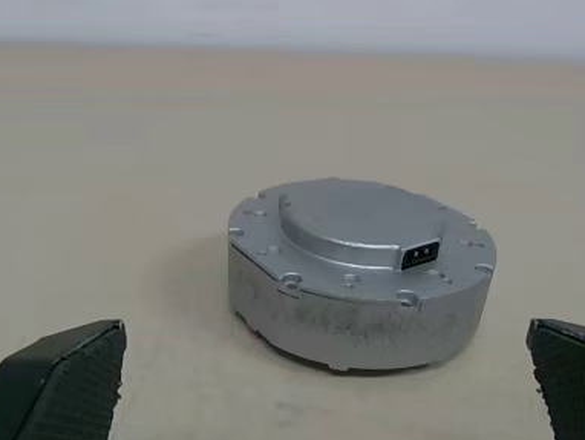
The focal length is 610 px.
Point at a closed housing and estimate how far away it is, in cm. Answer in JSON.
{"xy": [359, 272], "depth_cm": 17.8}
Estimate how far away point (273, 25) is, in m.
0.57
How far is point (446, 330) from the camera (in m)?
0.18
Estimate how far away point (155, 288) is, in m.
0.22
